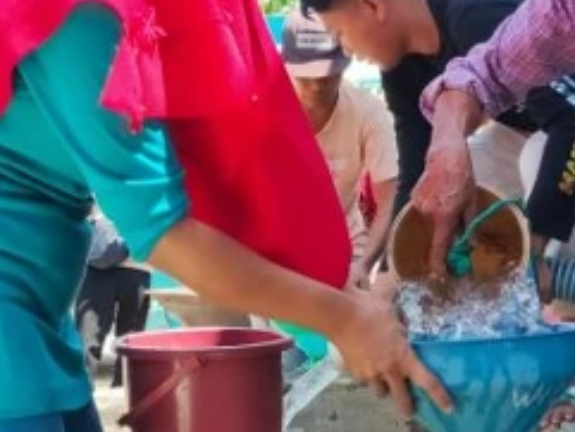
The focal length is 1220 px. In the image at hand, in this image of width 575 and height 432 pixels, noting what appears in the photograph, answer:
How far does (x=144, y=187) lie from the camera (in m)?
1.66

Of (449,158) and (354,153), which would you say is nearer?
(449,158)

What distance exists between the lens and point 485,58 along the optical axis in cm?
247

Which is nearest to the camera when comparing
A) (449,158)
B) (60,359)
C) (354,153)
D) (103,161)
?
(103,161)

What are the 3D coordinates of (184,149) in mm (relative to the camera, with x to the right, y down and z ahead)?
(-157, -102, 1857)

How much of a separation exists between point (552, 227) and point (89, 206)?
1277 mm

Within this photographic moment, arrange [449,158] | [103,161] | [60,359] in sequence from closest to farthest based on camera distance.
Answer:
[103,161] → [60,359] → [449,158]

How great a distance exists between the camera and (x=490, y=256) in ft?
8.24

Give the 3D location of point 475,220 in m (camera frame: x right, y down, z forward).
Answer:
(0.37, 0.01, 2.37)

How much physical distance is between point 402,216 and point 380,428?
803 mm

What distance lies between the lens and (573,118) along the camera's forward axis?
9.40 feet

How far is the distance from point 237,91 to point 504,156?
226 cm

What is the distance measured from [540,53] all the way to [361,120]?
2.25 metres

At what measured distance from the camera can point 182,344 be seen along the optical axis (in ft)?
7.85

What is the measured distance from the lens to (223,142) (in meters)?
1.83

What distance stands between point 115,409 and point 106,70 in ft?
11.1

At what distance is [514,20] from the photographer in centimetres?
240

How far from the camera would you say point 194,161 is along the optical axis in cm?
186

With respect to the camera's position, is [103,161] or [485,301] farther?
[485,301]

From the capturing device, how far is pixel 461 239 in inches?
94.5

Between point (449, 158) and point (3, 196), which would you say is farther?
point (449, 158)

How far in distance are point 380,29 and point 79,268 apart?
5.46 feet

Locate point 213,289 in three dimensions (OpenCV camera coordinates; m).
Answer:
(-0.11, 0.10, 1.74)
